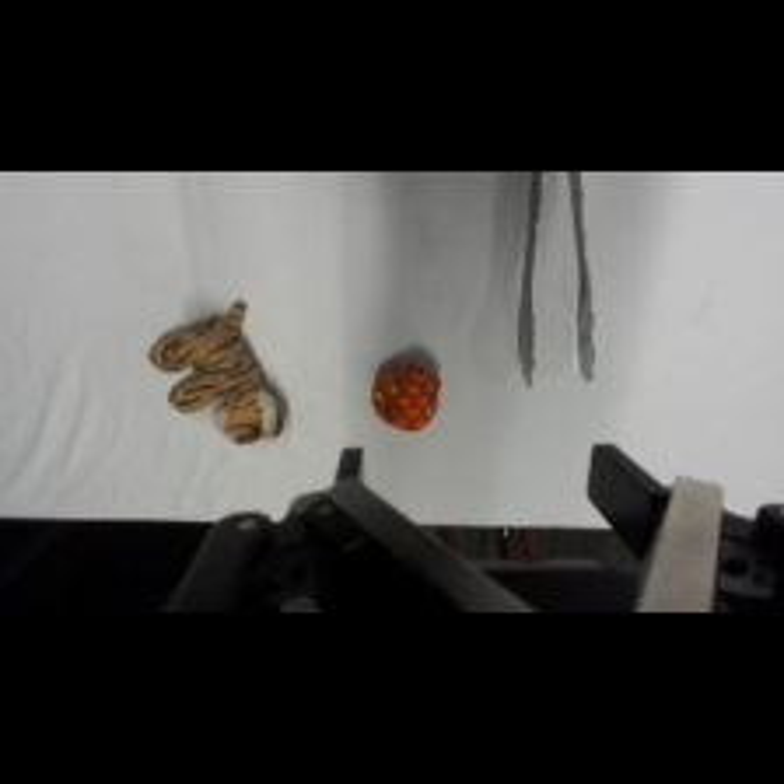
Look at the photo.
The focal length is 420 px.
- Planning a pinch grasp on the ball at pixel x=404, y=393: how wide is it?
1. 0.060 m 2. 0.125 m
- 1. 0.060 m
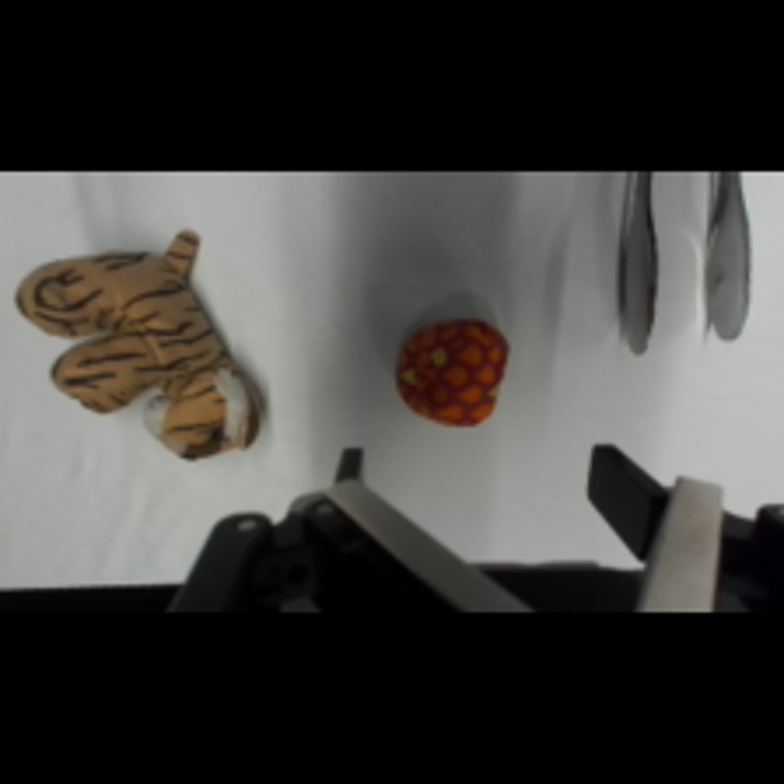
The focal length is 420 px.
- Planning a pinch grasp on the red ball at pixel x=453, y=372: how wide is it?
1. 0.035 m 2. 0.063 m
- 2. 0.063 m
